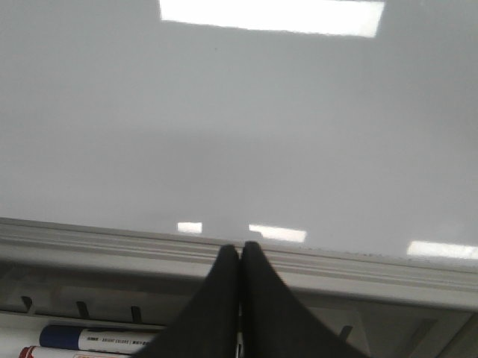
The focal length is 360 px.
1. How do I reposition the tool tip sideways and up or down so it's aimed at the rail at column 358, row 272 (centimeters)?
right by 5.3 and down by 3.1
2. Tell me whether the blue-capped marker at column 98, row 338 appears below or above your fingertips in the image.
below
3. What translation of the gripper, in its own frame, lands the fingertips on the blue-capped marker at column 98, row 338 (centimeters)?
left by 10.7, down by 14.4 and forward by 11.8
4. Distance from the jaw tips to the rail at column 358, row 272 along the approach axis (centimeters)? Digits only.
4.1
